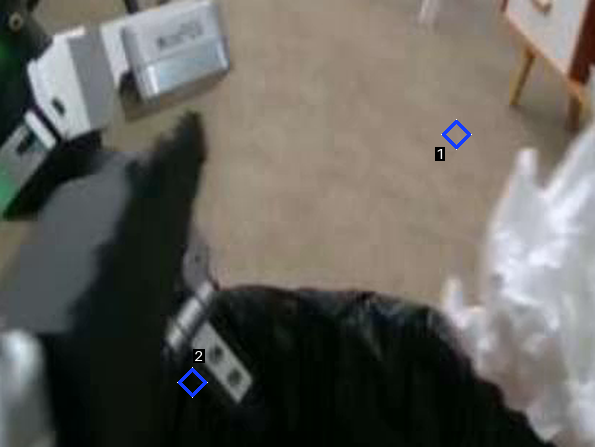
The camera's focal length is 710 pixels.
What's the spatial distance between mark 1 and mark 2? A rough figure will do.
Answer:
Approx. 149 cm
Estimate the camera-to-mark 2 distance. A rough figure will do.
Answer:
Approx. 28 cm
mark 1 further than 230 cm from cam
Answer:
Nope
